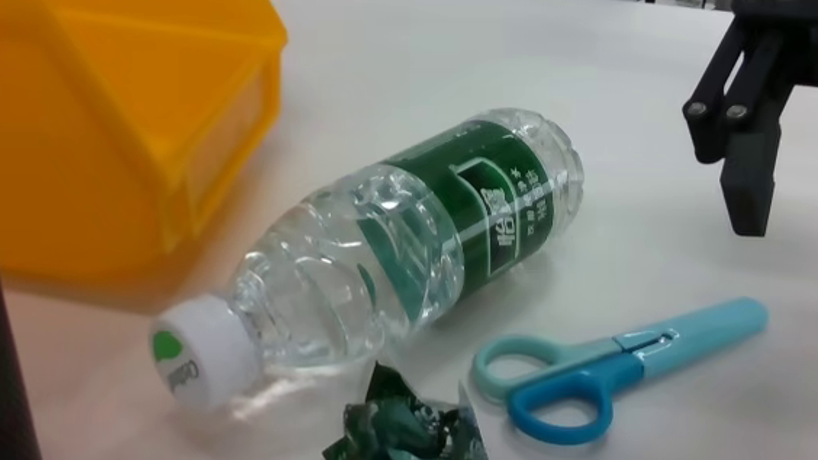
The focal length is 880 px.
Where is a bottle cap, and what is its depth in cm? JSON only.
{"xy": [205, 354], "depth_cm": 24.9}
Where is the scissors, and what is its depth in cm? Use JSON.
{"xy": [592, 370], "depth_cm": 29.8}
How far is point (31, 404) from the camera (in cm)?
28.7
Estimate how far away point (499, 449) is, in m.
0.28
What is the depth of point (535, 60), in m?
0.55
